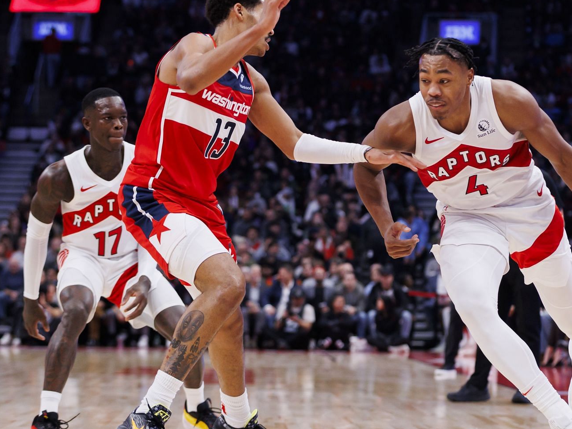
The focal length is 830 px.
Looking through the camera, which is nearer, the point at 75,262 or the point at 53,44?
the point at 75,262

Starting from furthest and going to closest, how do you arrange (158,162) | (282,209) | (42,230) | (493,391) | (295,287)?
1. (282,209)
2. (295,287)
3. (493,391)
4. (42,230)
5. (158,162)

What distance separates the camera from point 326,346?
1431 centimetres

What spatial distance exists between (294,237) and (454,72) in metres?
12.7

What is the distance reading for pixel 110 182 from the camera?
5.07 meters

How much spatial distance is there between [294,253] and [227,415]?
1222 centimetres

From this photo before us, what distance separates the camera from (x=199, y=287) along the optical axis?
3705 millimetres

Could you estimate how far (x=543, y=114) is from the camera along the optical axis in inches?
155

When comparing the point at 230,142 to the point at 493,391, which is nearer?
the point at 230,142

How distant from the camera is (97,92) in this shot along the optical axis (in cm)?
503

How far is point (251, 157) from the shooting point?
19.6 metres

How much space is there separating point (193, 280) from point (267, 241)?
11640 mm

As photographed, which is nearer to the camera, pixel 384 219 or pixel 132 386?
pixel 384 219

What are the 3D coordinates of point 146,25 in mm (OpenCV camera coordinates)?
(-3985, -5396, 24024)

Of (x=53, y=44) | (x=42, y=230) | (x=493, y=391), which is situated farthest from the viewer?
(x=53, y=44)

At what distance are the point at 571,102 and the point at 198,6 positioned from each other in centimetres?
1076

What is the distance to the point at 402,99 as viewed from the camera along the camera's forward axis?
21048 millimetres

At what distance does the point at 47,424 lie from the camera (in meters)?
4.47

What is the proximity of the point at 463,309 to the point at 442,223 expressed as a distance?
2.28 feet

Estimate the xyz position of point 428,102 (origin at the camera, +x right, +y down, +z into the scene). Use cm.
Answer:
(68, -54, 393)

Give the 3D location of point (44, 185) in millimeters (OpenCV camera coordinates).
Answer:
(-1417, -172, 4951)

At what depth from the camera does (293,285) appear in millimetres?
14275

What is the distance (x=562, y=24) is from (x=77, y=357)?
16.9 m
